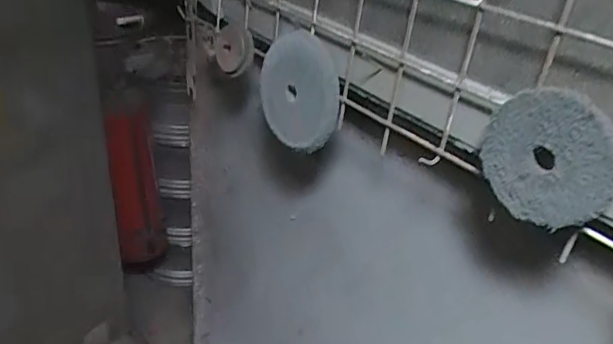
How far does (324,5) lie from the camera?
0.469m

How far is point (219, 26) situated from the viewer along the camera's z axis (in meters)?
0.601

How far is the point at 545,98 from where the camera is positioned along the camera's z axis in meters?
0.308

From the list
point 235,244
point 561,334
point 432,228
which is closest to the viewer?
point 561,334

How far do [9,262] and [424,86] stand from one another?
1452 millimetres

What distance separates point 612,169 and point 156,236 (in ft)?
4.290

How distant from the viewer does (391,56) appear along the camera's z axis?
42.2cm

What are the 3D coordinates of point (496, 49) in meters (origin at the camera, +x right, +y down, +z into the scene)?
(0.130, -0.084, 0.356)

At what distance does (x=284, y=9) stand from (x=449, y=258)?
11.40 inches

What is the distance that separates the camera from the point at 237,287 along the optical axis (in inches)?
33.34

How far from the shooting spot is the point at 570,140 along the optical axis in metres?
0.303

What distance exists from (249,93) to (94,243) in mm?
1046

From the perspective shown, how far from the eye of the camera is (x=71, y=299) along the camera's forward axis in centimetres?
154.1

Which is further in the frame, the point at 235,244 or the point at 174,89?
the point at 174,89

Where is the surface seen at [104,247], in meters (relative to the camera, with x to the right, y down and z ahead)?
(-0.565, 0.210, 1.457)

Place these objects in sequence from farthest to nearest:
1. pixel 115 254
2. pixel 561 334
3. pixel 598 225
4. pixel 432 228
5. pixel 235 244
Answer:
pixel 115 254 > pixel 235 244 > pixel 432 228 > pixel 561 334 > pixel 598 225

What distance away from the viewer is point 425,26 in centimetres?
39.0

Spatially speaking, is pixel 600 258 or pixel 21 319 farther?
pixel 21 319

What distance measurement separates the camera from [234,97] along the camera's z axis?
0.632 meters

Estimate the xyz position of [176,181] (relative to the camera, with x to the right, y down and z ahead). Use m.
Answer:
(-0.378, 0.029, 1.509)

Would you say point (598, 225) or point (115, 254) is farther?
point (115, 254)

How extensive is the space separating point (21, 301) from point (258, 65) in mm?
1352

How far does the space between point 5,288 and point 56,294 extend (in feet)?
0.455
